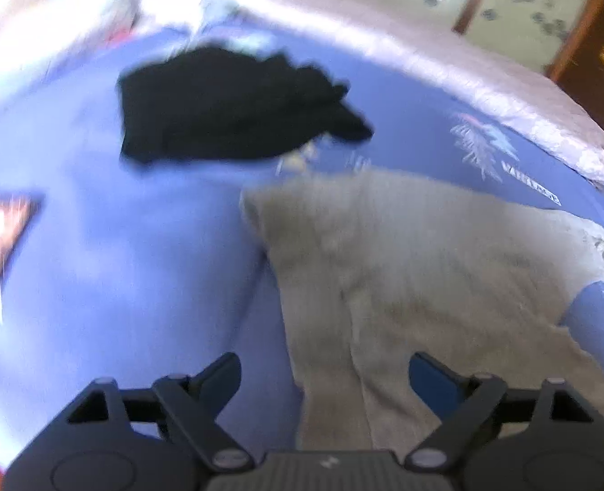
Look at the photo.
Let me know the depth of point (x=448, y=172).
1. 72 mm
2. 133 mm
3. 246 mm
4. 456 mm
4
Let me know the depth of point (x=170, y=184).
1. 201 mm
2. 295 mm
2
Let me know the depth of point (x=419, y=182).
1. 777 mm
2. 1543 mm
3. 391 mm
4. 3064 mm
3
